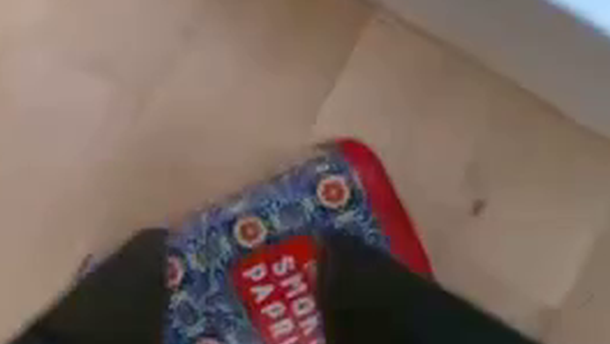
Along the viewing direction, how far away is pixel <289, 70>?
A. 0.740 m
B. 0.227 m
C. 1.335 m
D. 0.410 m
B
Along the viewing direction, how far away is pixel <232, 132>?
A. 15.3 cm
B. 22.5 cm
B
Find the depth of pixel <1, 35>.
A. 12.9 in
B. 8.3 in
B
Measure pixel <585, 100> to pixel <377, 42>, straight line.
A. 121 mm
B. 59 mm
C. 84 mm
B
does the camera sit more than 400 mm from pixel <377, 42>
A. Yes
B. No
B
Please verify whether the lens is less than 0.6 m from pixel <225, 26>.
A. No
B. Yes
B
